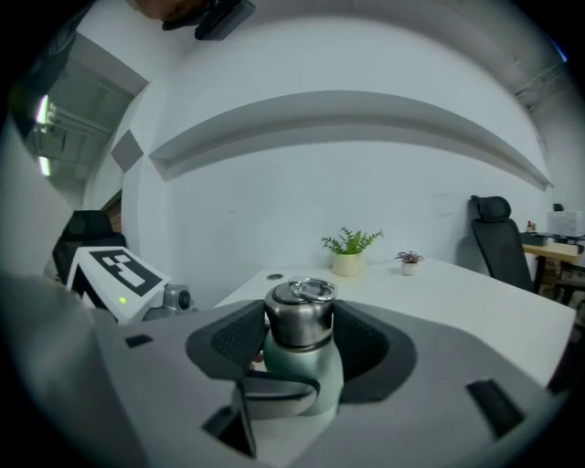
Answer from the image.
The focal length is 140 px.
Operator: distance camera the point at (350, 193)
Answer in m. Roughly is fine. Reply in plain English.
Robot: The camera is separated from the point at (350, 193) by 0.56 m.
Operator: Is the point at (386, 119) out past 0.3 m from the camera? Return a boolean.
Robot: true
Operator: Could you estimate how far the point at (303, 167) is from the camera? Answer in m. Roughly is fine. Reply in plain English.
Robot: The estimated depth of the point at (303, 167) from the camera is 0.58 m.
